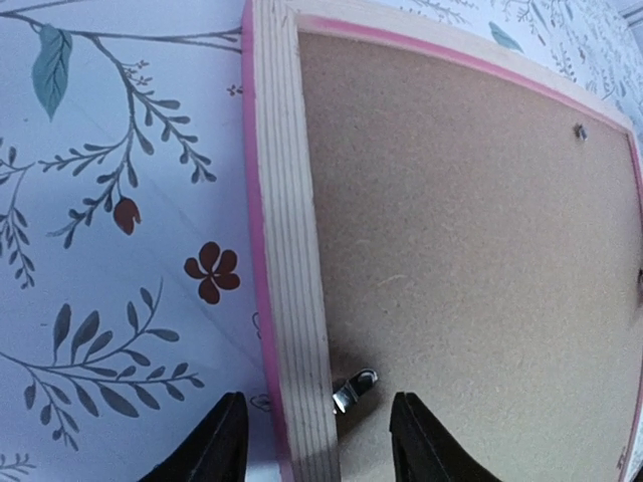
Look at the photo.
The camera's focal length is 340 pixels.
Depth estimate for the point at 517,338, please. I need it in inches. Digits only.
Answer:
5.0
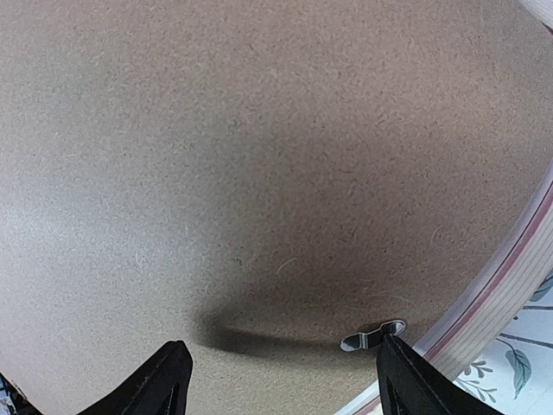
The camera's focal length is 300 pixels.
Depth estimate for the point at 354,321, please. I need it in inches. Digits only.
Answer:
3.7
